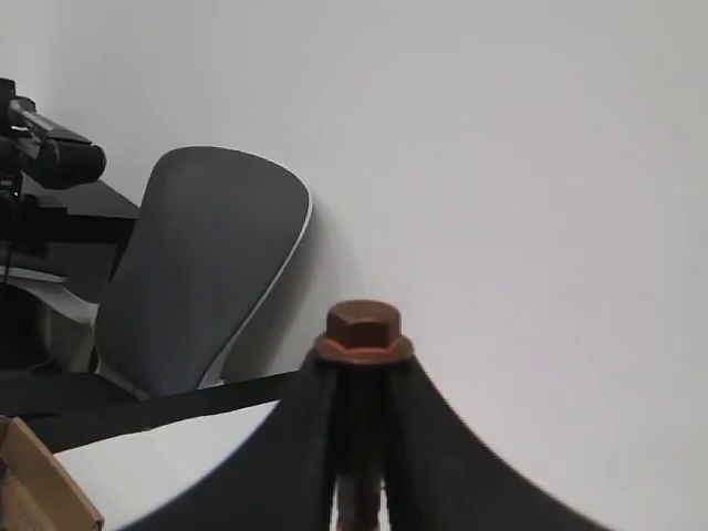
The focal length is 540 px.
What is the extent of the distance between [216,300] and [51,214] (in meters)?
0.510

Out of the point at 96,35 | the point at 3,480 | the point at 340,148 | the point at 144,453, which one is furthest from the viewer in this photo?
the point at 96,35

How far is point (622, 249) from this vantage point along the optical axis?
2.080 ft

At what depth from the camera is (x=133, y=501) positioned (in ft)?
1.573

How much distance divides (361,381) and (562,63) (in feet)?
2.192

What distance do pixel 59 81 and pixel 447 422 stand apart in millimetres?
1813

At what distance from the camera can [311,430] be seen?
8.3cm

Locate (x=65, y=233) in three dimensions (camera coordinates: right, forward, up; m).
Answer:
(-0.644, 1.228, 0.018)

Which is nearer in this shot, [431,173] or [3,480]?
[3,480]

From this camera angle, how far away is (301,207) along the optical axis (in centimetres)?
91.3

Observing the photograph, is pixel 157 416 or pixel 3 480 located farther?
pixel 157 416

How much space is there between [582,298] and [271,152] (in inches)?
24.01

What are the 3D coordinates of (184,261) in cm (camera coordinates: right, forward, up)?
(-32.2, 103.4, -3.7)

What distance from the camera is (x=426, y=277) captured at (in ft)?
2.642

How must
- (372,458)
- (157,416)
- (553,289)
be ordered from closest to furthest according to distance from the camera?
(372,458) < (157,416) < (553,289)

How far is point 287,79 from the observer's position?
986 millimetres

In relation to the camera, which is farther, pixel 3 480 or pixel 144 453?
pixel 144 453

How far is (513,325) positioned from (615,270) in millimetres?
145

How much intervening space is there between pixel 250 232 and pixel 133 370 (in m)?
0.383

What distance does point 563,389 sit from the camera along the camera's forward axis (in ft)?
2.220

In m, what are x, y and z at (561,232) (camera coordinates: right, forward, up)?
(0.255, 0.678, 0.011)

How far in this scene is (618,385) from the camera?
636 millimetres

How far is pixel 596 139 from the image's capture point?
0.649 m
